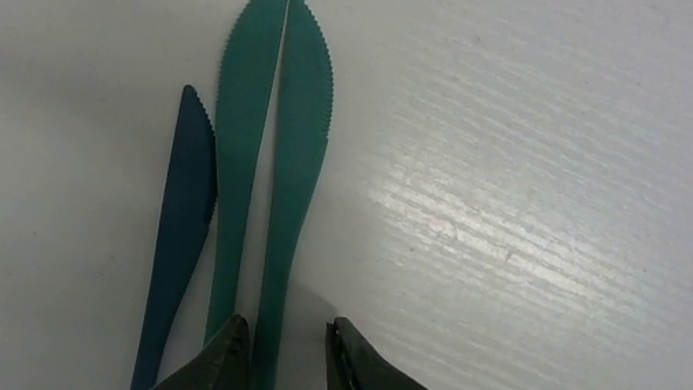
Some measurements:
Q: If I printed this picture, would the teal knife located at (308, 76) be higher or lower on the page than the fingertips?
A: Higher.
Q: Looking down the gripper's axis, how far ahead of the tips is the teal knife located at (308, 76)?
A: 1.6 in.
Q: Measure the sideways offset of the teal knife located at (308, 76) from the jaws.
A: Right: 0.2 in.
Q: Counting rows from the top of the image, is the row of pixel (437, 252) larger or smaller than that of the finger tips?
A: Smaller.
